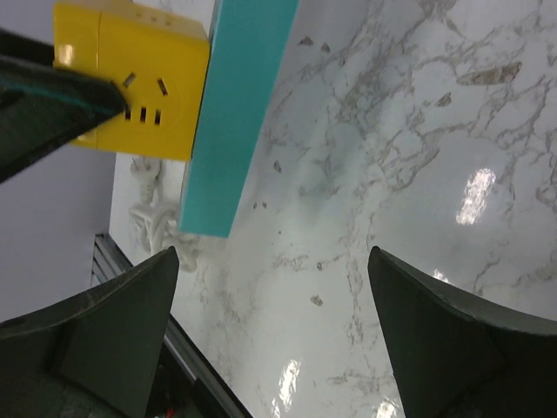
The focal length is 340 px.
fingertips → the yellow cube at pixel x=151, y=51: 9.9 cm
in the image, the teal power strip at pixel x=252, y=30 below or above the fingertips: above
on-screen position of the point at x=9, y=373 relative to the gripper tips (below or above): below
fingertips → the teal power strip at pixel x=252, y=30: 9.5 cm
